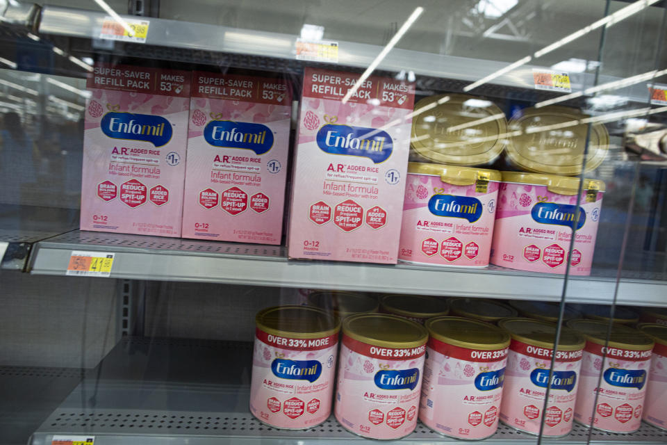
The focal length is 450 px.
Distance of the gold lid on can seen at (x=553, y=182) from the lens in cm?
Its depth is about 65 centimetres.
Distance of the white price tag seen at (x=122, y=32) from the lens in cm?
Its depth is about 56 centimetres.
Distance of the yellow price tag seen at (x=90, y=263) from the lens in cm?
Its depth is about 57 centimetres.
Distance of the plastic formula can seen at (x=380, y=375) from the lens in cm?
Its depth is about 64 centimetres.
Distance of the spot at pixel (x=524, y=14) from the lens in cm?
Its depth is about 96 centimetres.
Distance of the pink and white box seen at (x=350, y=168) from the lens in cm?
Its depth is about 61 centimetres.
If I'm looking through this camera, how far away is the spot at pixel (x=453, y=353) in cm?
The depth is 65 centimetres.
